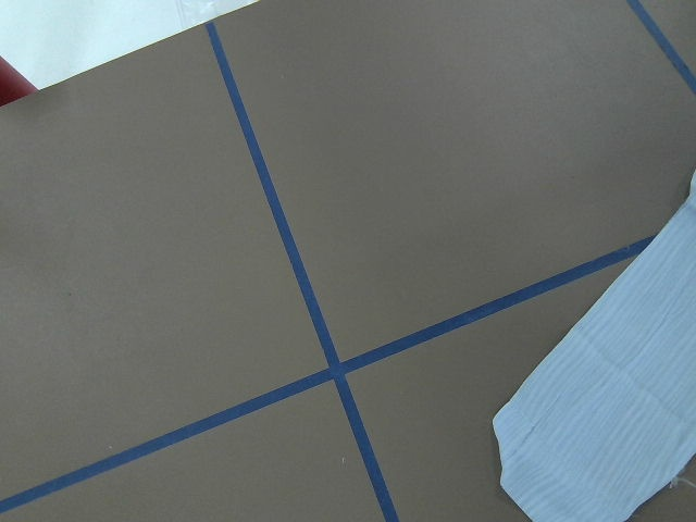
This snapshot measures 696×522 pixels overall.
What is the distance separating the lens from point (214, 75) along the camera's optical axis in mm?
529

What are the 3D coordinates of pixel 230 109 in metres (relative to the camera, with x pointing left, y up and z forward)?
(0.121, 0.158, 0.515)

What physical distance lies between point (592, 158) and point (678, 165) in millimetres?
73

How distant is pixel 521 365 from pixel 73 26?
69.6 centimetres

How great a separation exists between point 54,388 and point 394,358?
0.303 metres

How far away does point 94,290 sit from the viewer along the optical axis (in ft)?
1.552

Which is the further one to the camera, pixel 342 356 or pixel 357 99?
pixel 357 99

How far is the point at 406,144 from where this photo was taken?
0.481 metres

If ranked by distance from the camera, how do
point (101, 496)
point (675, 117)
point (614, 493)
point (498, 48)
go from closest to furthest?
point (614, 493)
point (101, 496)
point (675, 117)
point (498, 48)

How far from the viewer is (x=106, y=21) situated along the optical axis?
669 mm

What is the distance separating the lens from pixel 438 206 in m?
0.459

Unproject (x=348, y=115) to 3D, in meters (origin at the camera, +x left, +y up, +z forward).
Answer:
(0.000, 0.146, 0.497)

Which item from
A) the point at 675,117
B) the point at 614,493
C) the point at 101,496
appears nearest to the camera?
the point at 614,493

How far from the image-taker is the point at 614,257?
0.427 metres

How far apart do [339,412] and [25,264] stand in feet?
1.107

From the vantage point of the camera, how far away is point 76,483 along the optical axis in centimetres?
42.3

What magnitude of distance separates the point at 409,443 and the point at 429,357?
0.230 ft

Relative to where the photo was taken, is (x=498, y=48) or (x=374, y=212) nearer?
(x=374, y=212)

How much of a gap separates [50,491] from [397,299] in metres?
0.335

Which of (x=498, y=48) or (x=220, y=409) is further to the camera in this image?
(x=498, y=48)

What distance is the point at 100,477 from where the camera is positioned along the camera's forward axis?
0.422 m

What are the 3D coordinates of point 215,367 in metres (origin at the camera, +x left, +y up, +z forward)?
(0.115, -0.089, 0.439)

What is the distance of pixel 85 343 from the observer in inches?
18.07
